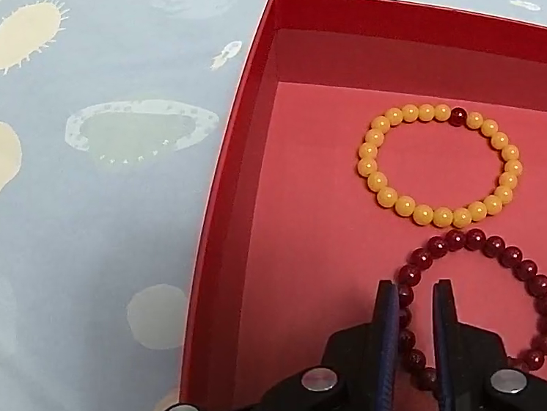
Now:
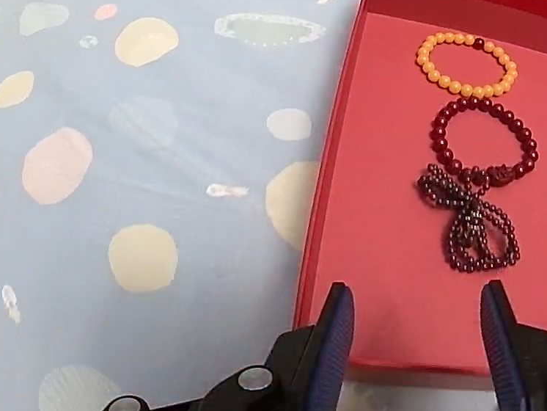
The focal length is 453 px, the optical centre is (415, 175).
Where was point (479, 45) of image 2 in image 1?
[459, 120]
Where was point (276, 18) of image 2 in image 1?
[147, 105]
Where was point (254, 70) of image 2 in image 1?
[110, 211]
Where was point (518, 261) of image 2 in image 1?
out of view
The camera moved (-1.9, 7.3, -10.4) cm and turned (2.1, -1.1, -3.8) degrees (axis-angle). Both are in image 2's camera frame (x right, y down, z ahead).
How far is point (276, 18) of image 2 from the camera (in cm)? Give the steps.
Same point in image 1: (147, 105)
Lens distortion: too large to triangulate
Estimated depth: about 28.0 cm
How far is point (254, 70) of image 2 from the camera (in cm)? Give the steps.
Same point in image 1: (110, 211)
Lens distortion: too large to triangulate
Estimated depth: about 24.9 cm
